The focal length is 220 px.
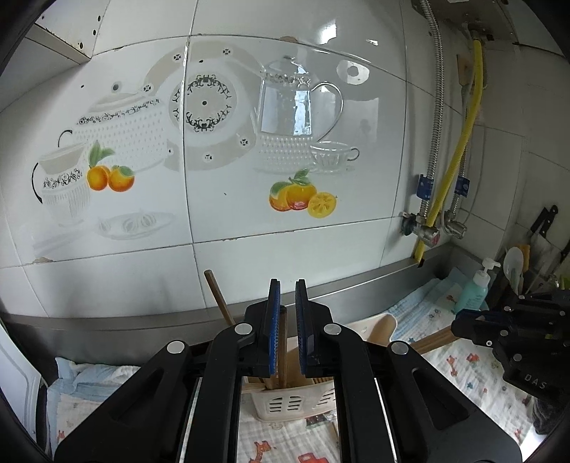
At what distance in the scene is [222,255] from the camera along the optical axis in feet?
0.898

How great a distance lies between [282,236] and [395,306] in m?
0.351

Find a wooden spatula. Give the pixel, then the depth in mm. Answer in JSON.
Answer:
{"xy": [383, 328], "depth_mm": 258}

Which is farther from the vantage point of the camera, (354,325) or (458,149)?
(458,149)

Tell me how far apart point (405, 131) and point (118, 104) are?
1.347 feet

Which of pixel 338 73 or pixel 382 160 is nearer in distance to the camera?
pixel 338 73

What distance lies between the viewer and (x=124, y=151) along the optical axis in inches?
6.96

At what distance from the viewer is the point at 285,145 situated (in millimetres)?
247

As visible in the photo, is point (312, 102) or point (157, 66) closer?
point (157, 66)

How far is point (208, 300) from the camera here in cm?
29.3

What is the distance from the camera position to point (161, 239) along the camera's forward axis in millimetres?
233

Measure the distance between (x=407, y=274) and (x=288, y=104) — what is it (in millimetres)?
410

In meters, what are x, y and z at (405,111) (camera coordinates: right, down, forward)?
(0.196, -0.198, 0.289)

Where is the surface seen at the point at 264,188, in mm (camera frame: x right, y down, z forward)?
(-28, -50, 259)

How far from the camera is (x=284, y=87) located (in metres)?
0.215

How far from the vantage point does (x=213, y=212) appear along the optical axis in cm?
24.7

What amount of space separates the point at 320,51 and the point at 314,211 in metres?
0.219

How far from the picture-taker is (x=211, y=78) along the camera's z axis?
182 mm

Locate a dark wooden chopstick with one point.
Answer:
[282, 349]
